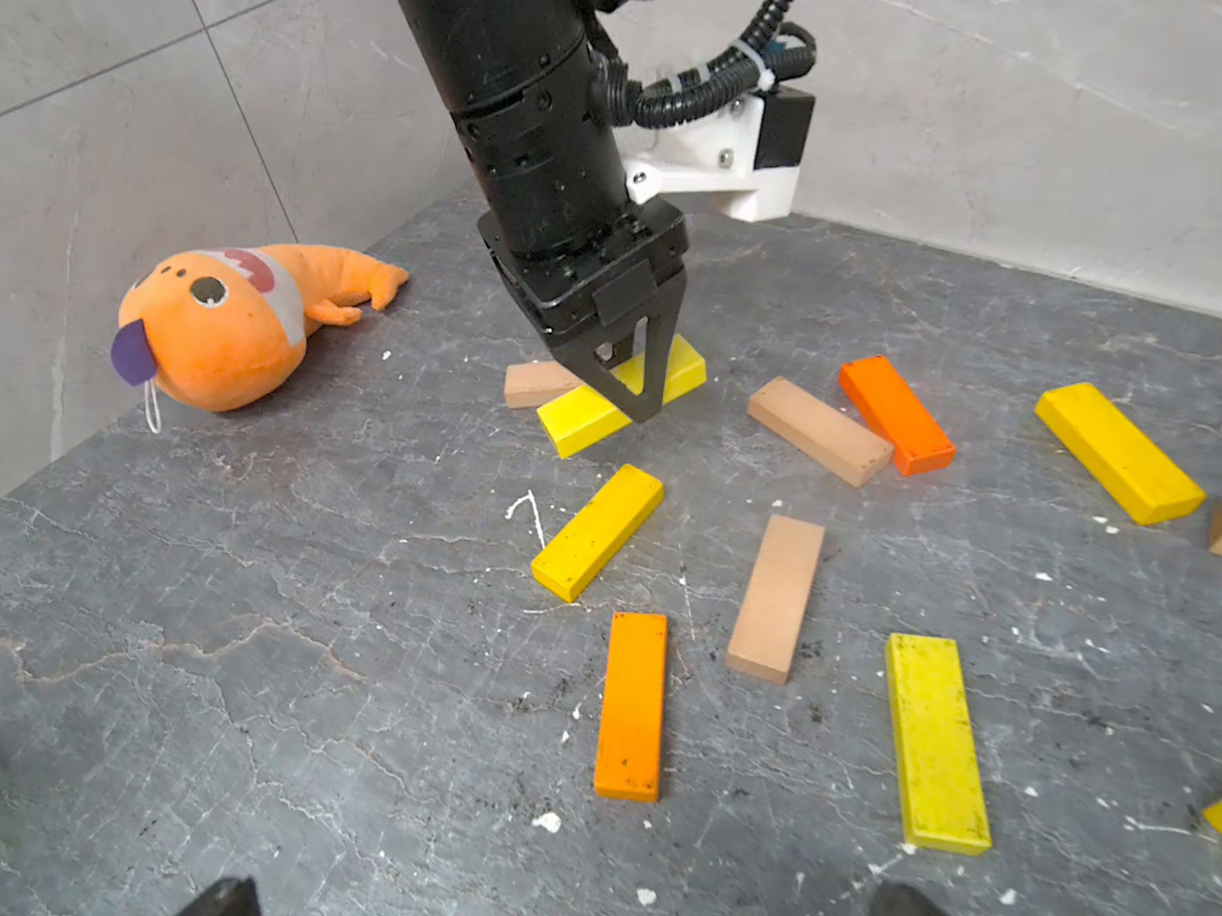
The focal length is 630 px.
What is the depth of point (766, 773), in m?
0.291
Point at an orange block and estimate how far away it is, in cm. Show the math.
Position in the image: (631, 708)
Edges: (626, 799), (640, 613)
Apparent size = sqrt((640 - 626)^2 + (799 - 613)^2) = 187 px
Actual size ≈ 8.7 cm
Depth = focal length * actual size / apparent size = 630 * 8.7 / 187 = 29.3 cm
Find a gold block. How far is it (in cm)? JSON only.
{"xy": [596, 533], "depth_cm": 36.5}
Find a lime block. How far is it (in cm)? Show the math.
Position in the image: (936, 743)
Edges: (896, 750), (974, 738)
Apparent size = sqrt((974 - 896)^2 + (750 - 738)^2) = 79 px
Actual size ≈ 3.4 cm
Depth = focal length * actual size / apparent size = 630 * 3.4 / 79 = 27.1 cm
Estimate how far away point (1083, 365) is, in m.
0.415
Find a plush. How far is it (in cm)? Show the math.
Position in the image: (231, 323)
Edges: (115, 336), (357, 322)
Apparent size = sqrt((357 - 115)^2 + (336 - 322)^2) = 242 px
Actual size ≈ 17.2 cm
Depth = focal length * actual size / apparent size = 630 * 17.2 / 242 = 44.8 cm
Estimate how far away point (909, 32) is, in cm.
46.9
